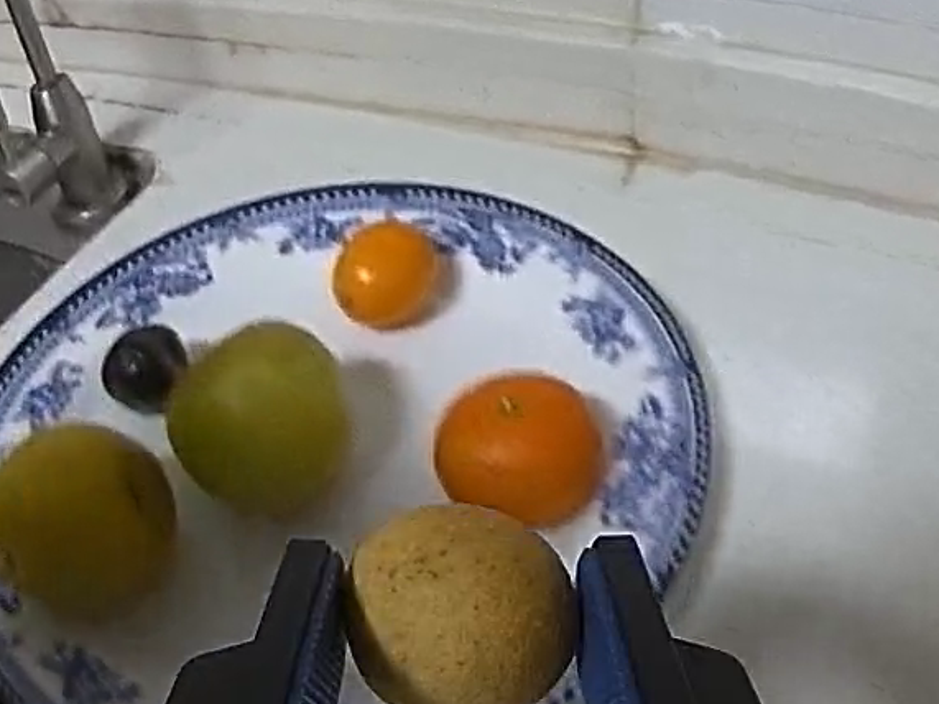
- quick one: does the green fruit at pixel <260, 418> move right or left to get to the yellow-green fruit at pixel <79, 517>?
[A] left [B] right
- A
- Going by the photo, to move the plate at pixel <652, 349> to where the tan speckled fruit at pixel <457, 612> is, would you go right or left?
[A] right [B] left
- B
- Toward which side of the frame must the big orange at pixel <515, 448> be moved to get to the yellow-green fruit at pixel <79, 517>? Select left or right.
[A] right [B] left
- B
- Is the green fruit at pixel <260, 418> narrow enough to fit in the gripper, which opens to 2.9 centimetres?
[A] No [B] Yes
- A
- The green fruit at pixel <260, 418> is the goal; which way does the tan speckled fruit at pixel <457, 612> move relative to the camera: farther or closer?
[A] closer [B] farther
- B
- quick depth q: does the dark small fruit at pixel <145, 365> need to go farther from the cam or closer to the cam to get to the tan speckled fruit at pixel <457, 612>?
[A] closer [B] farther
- A
